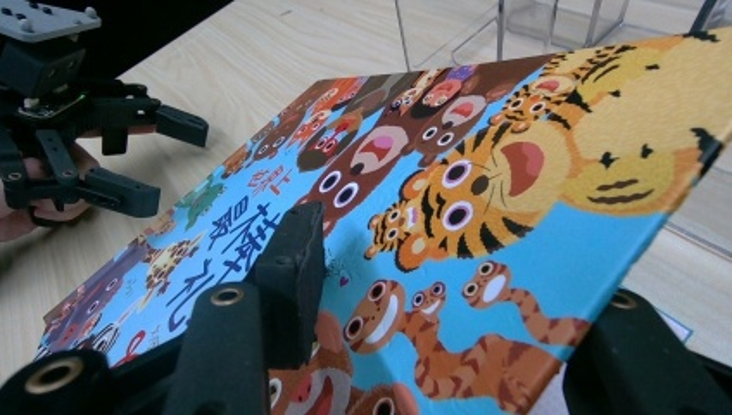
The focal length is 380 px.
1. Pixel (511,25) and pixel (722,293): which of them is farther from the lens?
pixel (511,25)
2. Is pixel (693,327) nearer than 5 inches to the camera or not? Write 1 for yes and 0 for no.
0
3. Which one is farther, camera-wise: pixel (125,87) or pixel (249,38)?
pixel (249,38)
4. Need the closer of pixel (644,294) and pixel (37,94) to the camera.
pixel (644,294)
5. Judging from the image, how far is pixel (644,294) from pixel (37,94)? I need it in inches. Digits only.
13.9
